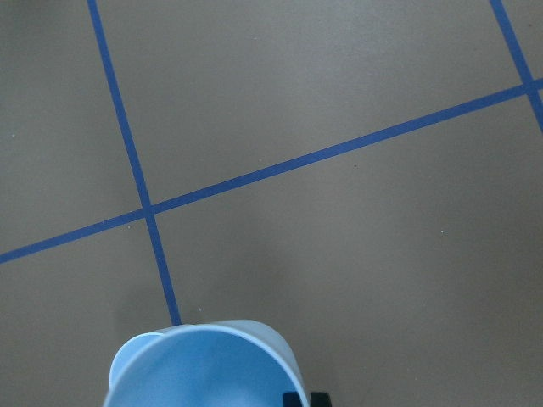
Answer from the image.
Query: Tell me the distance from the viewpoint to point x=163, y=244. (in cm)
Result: 40.4 centimeters
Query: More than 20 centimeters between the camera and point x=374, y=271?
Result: Yep
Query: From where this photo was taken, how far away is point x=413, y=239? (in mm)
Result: 369 millimeters
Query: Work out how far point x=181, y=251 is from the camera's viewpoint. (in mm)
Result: 401 millimeters
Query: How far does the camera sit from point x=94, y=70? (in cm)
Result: 43.2 centimeters
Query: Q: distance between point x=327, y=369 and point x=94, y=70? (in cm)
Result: 39.7 centimeters
